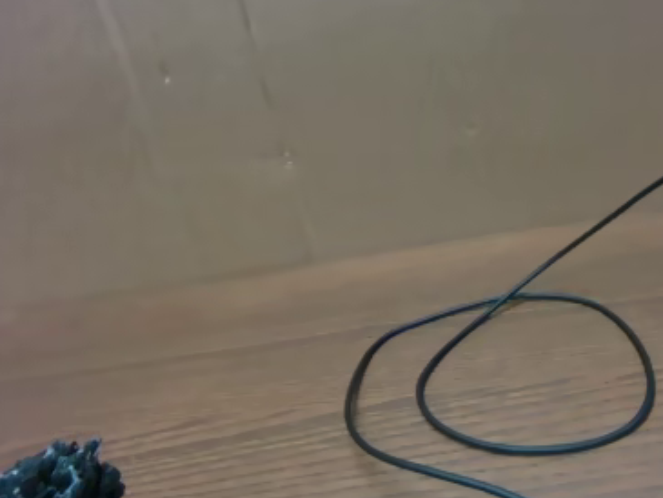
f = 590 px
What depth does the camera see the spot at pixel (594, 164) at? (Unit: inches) 22.5
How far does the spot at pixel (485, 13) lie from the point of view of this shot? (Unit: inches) 21.2
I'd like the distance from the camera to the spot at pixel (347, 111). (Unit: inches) 23.6
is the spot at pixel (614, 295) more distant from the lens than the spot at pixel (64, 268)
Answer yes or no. No.
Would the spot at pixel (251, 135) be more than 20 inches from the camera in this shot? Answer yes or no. Yes.
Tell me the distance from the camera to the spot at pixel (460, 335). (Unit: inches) 17.9
